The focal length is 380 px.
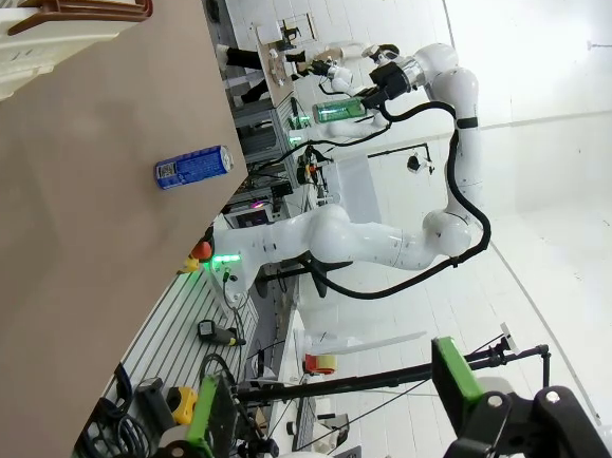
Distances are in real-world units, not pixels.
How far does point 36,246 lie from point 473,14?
4.551 m

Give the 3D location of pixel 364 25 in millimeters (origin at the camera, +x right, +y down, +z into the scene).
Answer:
(633, -2233, 3772)

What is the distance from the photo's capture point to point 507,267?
12.148ft

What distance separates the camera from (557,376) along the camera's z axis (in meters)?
2.388

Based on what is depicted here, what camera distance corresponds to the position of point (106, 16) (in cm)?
21.8

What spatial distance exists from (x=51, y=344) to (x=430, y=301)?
370.2 centimetres

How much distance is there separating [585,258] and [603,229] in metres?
0.713

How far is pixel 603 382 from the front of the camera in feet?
7.010

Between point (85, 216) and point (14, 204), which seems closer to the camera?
point (14, 204)

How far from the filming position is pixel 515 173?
433.8 cm

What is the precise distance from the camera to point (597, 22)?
3.233m

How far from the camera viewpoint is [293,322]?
142.3 cm

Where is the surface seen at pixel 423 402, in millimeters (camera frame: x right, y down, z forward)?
(871, 1285, 2553)

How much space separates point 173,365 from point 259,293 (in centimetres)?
251.2

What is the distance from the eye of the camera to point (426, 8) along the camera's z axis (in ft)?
11.793

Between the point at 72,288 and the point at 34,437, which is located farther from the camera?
the point at 72,288

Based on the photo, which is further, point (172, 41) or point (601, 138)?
point (601, 138)

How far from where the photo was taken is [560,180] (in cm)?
428.7

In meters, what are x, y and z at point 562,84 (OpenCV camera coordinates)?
(3.137, -1.787, 3.724)

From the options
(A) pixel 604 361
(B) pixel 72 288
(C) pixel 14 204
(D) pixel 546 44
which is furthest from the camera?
(D) pixel 546 44

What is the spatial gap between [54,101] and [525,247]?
4545mm

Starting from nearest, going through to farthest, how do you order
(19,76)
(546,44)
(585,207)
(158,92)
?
(19,76) → (158,92) → (546,44) → (585,207)

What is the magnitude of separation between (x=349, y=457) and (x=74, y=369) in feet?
3.339
